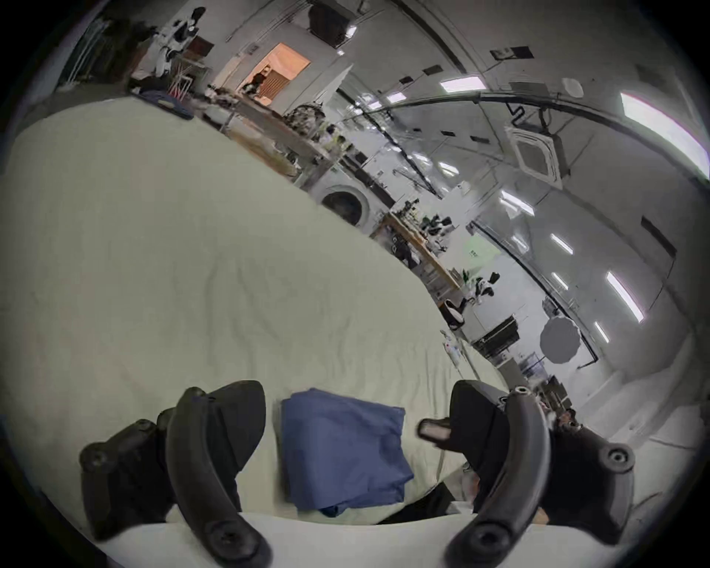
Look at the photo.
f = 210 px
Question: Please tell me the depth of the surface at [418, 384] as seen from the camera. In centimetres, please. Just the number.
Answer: 51.0

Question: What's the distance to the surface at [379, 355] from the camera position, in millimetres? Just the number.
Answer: 469

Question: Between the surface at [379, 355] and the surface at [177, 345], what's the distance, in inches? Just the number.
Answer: 15.8

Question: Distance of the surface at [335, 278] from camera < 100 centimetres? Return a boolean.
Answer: true

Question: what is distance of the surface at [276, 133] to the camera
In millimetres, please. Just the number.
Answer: 1189

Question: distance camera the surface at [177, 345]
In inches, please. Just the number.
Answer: 6.8

